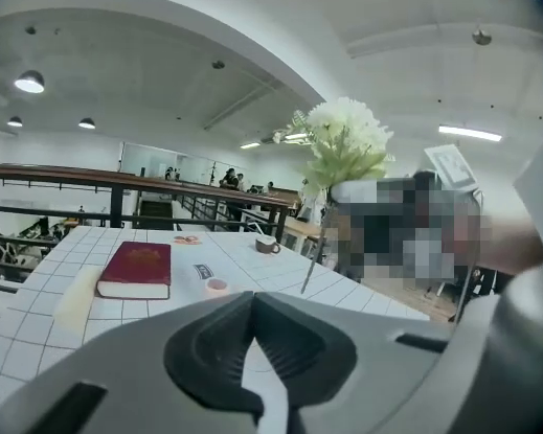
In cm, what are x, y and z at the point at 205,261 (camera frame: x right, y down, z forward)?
(-22.5, 15.6, 50.2)

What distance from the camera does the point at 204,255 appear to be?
1.785 ft

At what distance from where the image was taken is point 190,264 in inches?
18.21

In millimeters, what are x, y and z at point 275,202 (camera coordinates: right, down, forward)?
(38, -130, 1396)

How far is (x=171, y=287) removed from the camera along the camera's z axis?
327 mm

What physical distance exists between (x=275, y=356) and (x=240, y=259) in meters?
0.527

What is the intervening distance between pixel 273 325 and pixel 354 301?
1.672 feet

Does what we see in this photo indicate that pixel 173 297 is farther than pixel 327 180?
Yes

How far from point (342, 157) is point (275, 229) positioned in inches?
55.56

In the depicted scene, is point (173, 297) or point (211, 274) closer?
point (173, 297)

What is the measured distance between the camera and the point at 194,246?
600 millimetres

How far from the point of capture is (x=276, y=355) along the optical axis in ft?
0.265

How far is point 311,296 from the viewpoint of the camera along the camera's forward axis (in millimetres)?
448

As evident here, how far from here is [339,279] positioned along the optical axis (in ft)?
1.981

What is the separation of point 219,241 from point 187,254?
0.224 m

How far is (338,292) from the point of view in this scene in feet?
1.649

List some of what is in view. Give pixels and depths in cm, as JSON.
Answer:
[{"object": "flowers", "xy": [344, 141], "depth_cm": 19.7}]

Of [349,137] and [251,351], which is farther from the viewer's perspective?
[251,351]
